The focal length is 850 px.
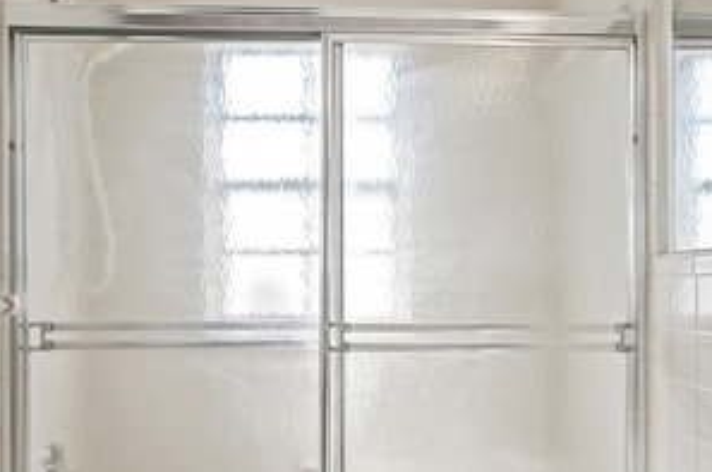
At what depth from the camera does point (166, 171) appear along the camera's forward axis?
1927 millimetres

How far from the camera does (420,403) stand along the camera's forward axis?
1932 mm

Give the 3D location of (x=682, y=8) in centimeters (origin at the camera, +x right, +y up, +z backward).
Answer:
(67, 47, -180)

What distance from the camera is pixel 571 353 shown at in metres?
1.96

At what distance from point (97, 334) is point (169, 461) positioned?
334 mm

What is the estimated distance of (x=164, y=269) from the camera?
1.92 meters

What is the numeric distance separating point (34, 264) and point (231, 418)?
0.56 metres

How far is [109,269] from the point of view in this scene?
6.28ft

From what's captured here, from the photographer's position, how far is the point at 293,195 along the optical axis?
194 cm

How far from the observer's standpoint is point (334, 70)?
1.95 metres

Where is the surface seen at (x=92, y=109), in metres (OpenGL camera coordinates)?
(-0.60, 0.29, -1.93)

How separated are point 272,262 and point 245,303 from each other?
0.37ft

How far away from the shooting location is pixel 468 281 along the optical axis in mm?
1952

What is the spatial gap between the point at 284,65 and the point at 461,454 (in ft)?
3.22

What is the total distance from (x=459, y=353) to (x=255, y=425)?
50cm

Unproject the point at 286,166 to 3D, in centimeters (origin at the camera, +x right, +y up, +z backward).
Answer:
(-16, 16, -194)

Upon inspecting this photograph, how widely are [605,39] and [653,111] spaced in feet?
0.67

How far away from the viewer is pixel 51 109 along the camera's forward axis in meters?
1.92
